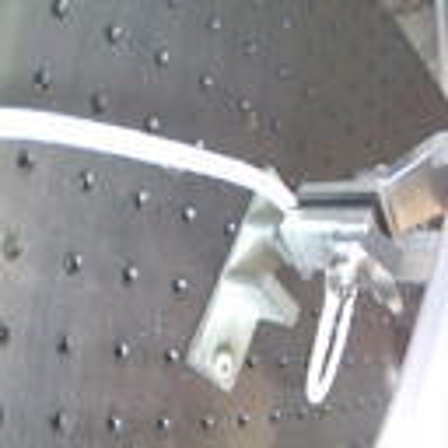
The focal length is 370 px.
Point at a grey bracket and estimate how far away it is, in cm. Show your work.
Location: (246, 292)
Endpoints: (219, 285), (297, 318)
Apparent span = sqrt((297 - 219)^2 + (318 - 285)^2) = 85 px
True span: about 3.8 cm
Depth = focal length * true span / apparent span = 370 * 3.8 / 85 = 16.5 cm
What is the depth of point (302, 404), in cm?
21.4
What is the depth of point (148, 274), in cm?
15.3
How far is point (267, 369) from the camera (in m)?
0.20
